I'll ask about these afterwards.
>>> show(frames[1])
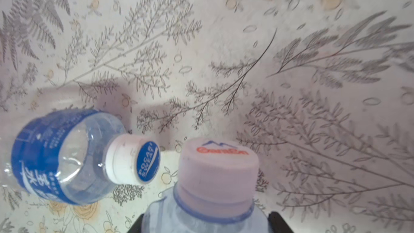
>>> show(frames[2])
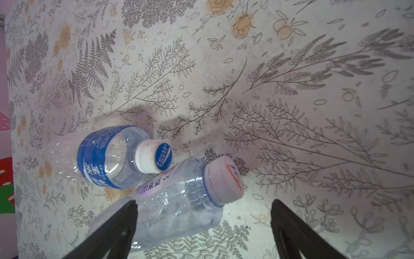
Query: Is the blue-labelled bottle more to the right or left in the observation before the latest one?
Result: left
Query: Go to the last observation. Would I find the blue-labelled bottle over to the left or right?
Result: left
